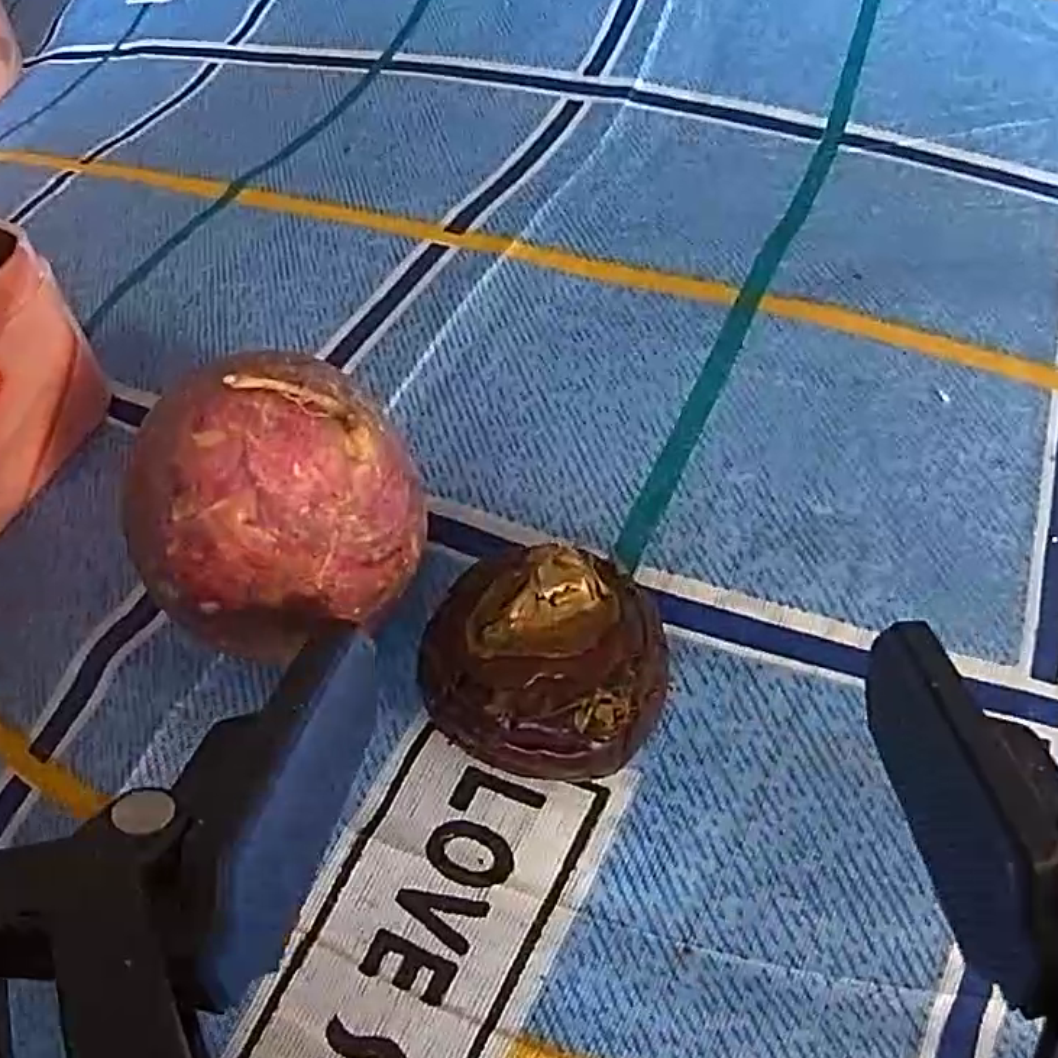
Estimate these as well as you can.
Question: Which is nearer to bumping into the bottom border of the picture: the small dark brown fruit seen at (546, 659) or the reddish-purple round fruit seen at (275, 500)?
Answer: the small dark brown fruit

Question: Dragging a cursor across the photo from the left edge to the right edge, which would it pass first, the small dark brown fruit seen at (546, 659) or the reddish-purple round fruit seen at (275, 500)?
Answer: the reddish-purple round fruit

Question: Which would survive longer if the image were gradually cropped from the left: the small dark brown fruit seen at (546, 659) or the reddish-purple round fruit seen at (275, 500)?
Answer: the small dark brown fruit

